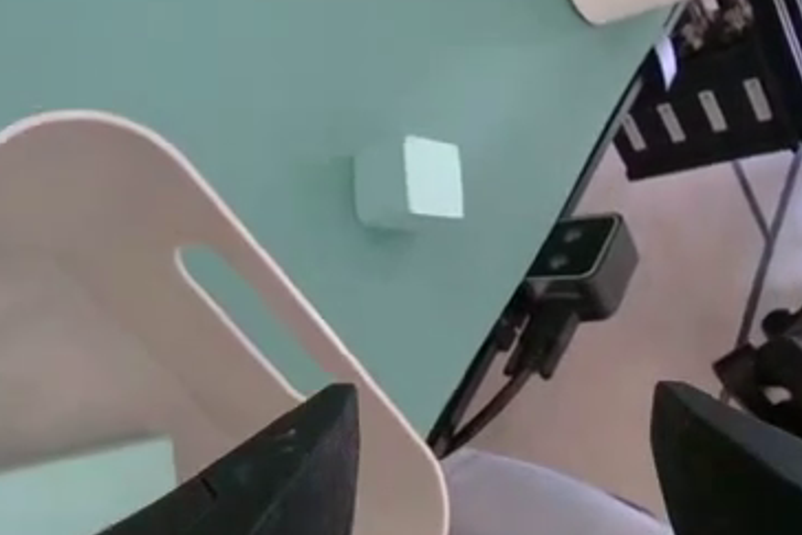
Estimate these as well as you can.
the teal block at 40,500 fingertip range ... 13.7 cm
